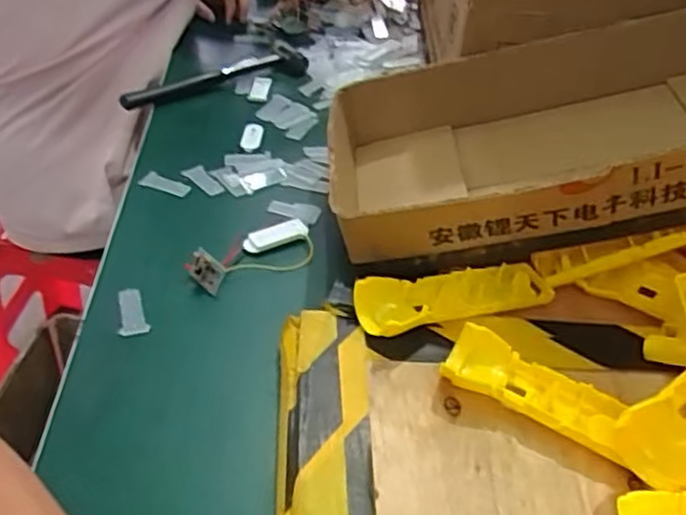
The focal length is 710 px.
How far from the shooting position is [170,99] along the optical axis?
0.802 meters

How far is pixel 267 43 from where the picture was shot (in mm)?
957

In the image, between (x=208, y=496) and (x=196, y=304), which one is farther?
(x=196, y=304)

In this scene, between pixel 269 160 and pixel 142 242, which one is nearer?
pixel 142 242

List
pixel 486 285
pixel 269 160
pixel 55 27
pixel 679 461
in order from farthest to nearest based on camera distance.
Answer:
pixel 55 27 → pixel 269 160 → pixel 486 285 → pixel 679 461

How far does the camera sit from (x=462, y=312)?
54.8cm

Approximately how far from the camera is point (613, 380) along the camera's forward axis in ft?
1.734

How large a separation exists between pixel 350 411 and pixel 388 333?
0.226ft

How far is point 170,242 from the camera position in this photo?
0.620 m

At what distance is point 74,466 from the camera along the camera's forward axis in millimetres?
450

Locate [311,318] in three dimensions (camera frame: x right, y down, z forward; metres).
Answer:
(-0.024, 0.047, 0.541)

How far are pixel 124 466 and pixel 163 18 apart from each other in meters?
0.628

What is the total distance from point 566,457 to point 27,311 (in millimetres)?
1296

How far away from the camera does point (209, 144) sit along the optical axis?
746mm

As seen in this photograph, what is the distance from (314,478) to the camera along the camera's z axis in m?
0.438

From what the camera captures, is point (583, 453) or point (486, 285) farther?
point (486, 285)

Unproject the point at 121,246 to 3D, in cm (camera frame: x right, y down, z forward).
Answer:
(-19.4, -1.0, 61.2)

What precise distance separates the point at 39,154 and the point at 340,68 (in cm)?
40.6

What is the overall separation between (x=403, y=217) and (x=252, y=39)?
0.544 m

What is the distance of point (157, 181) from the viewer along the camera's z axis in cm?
69.0

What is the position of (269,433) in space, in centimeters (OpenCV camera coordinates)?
(-5.1, 12.0, 48.2)

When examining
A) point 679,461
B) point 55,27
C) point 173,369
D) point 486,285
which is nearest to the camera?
point 679,461

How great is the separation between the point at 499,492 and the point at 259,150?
1.430 feet
